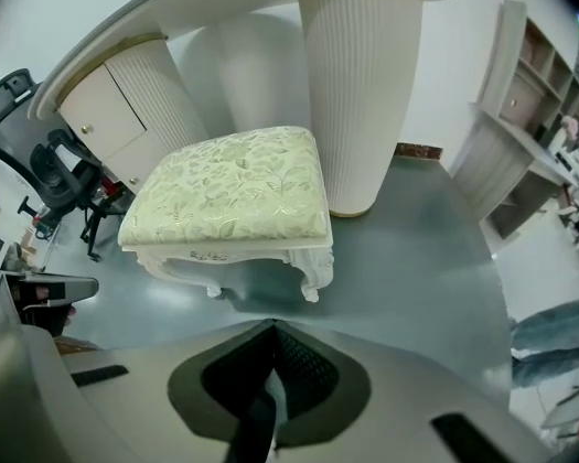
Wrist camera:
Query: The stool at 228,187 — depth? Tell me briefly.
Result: Its depth is about 196 millimeters.
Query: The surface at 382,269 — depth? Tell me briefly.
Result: Its depth is about 525 millimeters.
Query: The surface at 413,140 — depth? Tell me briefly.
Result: Its depth is about 768 millimeters.
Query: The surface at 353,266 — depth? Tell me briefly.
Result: Its depth is about 542 millimeters.
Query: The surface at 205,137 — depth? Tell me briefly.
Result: Its depth is about 531 millimeters.
